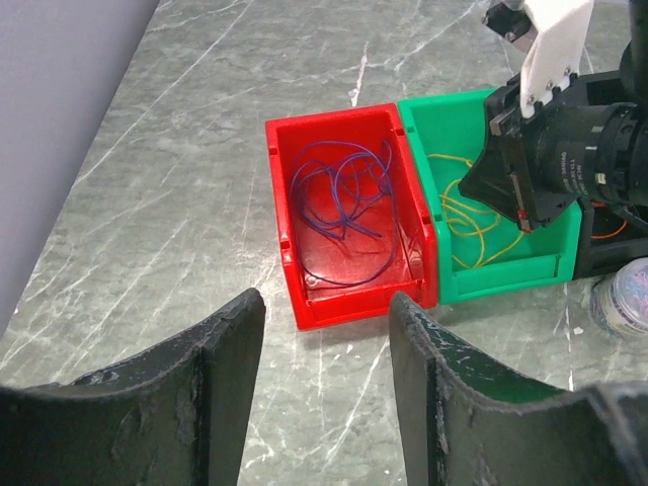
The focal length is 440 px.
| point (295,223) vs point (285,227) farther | point (295,223) |
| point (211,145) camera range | 0.482 meters |
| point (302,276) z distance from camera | 0.398 meters |
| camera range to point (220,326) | 0.105 meters |
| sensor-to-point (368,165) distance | 0.436 meters |
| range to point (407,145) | 0.376 meters |
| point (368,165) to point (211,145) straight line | 0.175 meters |
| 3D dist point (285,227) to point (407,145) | 0.129 meters |
